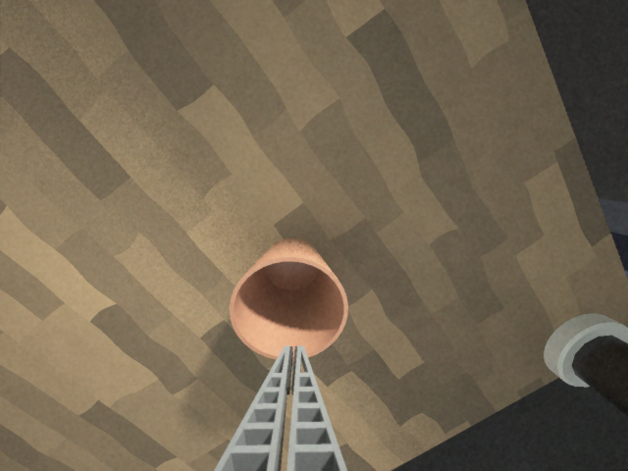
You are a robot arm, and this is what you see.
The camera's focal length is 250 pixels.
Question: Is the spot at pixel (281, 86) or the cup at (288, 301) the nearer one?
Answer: The spot at pixel (281, 86)

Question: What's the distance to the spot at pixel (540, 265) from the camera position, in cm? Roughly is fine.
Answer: 27 cm

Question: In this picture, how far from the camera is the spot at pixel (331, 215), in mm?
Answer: 243 mm

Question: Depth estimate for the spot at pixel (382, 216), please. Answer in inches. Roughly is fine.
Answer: 10 in

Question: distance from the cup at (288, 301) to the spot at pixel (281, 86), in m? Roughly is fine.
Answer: 0.19 m

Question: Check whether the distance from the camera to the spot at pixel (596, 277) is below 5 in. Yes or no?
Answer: No

